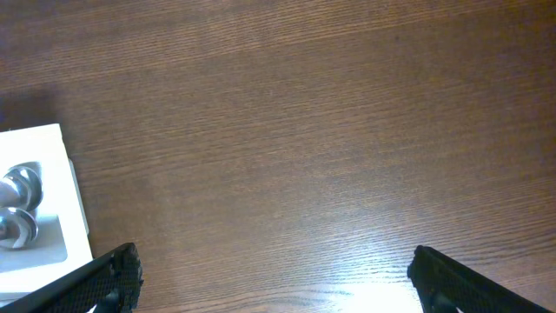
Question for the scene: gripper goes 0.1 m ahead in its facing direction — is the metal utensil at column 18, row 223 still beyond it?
yes

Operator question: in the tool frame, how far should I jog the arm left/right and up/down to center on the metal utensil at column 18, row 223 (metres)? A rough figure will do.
left 0.23 m; down 0.09 m

